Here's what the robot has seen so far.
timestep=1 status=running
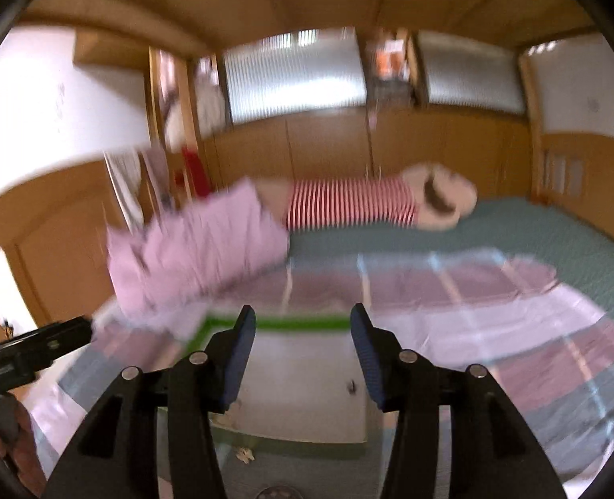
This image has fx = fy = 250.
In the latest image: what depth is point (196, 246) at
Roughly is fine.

Approximately 24 inches

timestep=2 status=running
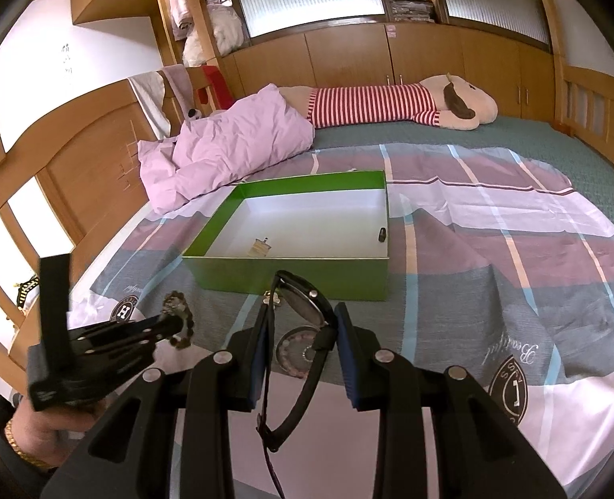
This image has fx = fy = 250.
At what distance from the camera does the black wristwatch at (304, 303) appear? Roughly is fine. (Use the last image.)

Approximately 5 inches

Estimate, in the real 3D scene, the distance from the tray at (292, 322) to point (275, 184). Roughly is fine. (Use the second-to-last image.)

Approximately 30 inches

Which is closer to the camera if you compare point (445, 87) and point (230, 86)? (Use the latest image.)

Point (445, 87)

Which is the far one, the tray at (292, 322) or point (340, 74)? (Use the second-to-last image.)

Point (340, 74)

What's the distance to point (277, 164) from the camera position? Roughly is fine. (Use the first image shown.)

Approximately 45 inches

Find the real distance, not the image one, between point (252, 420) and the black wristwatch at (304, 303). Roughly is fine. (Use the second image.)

Approximately 7 inches

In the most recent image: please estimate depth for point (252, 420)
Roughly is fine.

Approximately 8 inches

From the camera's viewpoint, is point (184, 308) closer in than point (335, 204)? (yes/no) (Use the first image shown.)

Yes

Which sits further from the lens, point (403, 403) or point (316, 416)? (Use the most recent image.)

Point (316, 416)

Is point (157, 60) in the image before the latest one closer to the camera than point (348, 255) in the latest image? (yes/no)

No

